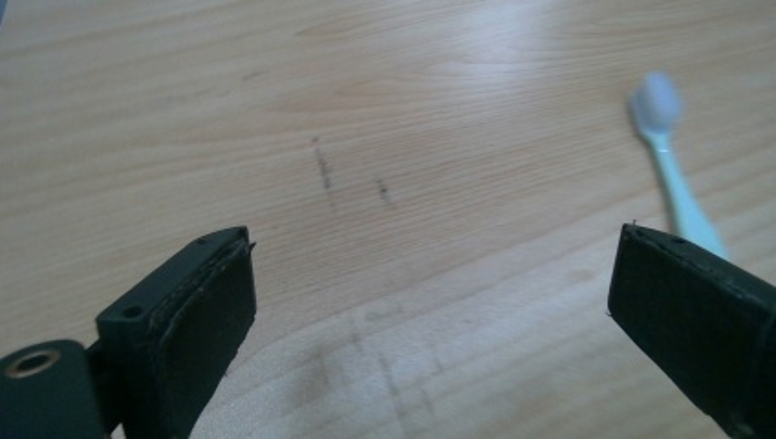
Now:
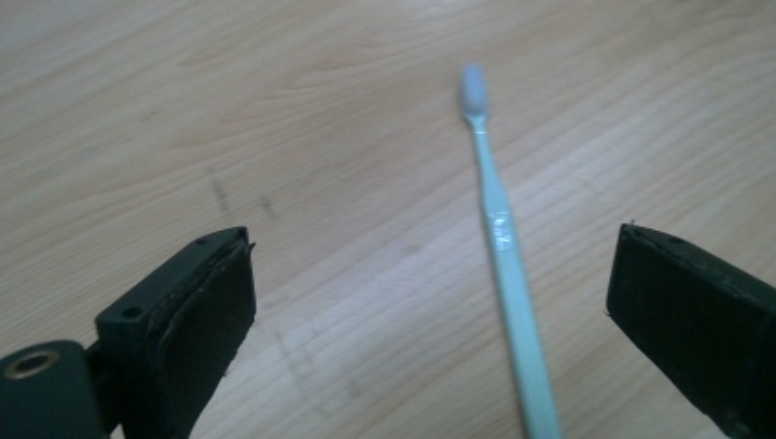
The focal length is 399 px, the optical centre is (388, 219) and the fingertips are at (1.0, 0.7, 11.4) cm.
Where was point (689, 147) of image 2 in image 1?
out of view
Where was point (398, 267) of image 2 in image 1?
[561, 297]
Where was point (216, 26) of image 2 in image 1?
[343, 6]
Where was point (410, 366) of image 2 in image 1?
out of view
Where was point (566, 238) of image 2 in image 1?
out of view
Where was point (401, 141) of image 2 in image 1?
[560, 148]
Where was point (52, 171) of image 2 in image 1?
[124, 112]
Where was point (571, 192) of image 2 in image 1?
out of view
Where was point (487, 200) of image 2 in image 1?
[684, 229]
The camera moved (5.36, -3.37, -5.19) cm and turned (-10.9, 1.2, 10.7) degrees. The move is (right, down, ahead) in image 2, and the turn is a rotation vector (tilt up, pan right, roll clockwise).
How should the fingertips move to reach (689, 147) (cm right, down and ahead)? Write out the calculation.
In image 1: out of view, so can't triangulate
Depth: about 19.7 cm
Right of the camera = (x - centre x) * depth / focal length = (689 - 388) * 19.7 / 399 = 14.9 cm
Down from the camera = (y - centre y) * depth / focal length = (147 - 219) * 19.7 / 399 = -3.6 cm
Offset = (right, down, depth) - fingertips = (14.9, -3.6, 19.7) - (1.0, 0.7, 11.4) = (13.9, -4.3, 8.3) cm
Would the fingertips close on that exact spot? no
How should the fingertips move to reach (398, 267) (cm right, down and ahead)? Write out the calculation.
In image 1: (561, 297)
Lens distortion: small
Without the rotation = (561, 297) rotated by (10.9, -1.2, -10.7) degrees = (554, 188)
Disparity in x = 554 - 398 = 156 px
Pixels from centre = 554 - 388 = 166 px
Depth = (focal length * move right - pixels from centre * move ahead) / disparity = (399 * 5.36 - 166 * (-5.19)) / 156 = (2138.64 - (-861.54)) / 156 = 3000.18 / 156 = 19.2 cm
Right of the camera = (x - centre x) * depth / focal length = (398 - 388) * 19.2 / 399 = 0.5 cm
Down from the camera = (y - centre y) * depth / focal length = (267 - 219) * 19.2 / 399 = 2.3 cm
Offset = (right, down, depth) - fingertips = (0.5, 2.3, 19.2) - (1.0, 0.7, 11.4) = (-0.5, 1.6, 7.8) cm
Would the fingertips close on that exact spot? no
